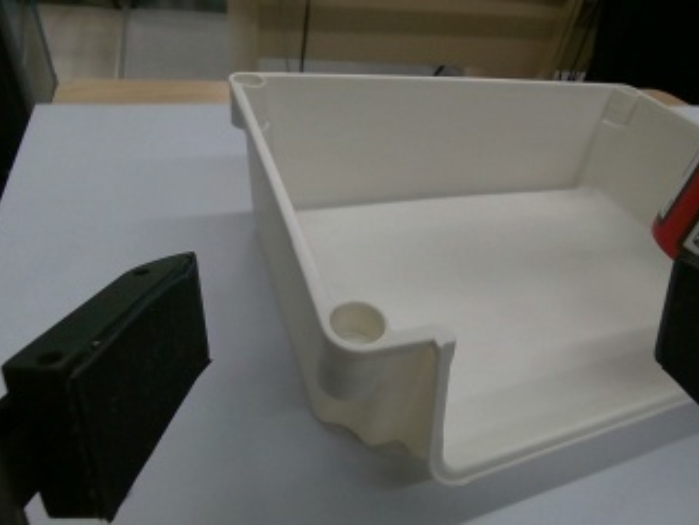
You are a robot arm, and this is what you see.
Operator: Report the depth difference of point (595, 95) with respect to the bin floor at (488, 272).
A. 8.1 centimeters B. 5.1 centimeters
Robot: B. 5.1 centimeters
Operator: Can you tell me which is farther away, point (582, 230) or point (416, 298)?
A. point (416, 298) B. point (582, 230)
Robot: B. point (582, 230)
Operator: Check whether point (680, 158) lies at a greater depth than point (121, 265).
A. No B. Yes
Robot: B. Yes
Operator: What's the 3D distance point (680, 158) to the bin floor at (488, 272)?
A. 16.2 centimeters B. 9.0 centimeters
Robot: A. 16.2 centimeters
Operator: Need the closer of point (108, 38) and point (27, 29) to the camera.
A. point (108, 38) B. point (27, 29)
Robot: B. point (27, 29)
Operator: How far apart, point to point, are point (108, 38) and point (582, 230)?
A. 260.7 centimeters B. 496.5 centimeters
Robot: A. 260.7 centimeters
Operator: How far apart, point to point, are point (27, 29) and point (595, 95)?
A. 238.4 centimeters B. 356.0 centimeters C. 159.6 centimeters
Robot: C. 159.6 centimeters
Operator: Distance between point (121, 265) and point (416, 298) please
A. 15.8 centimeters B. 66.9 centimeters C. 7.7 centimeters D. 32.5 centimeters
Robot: A. 15.8 centimeters
